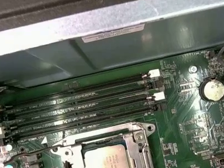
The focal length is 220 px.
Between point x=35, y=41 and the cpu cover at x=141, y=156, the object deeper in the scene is the cpu cover at x=141, y=156.
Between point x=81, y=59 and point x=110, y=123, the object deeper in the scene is point x=110, y=123.
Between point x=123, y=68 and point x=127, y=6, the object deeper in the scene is point x=123, y=68.
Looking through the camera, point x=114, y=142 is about 203 mm away.
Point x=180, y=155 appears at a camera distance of 204 mm.
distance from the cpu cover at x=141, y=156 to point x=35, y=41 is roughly 164 mm
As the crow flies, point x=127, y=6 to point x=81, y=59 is 87 mm.
